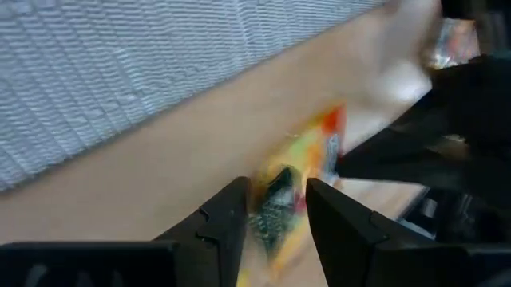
1. What depth would a depth sensor at the camera report for the packet at (x=291, y=187)? Answer in a sentence.
That's 13.2 cm.
2. Where is the packet at (x=291, y=187) left-right relative to the gripper fingers, and how far? Tell me briefly.
From here, 0.7 cm right.
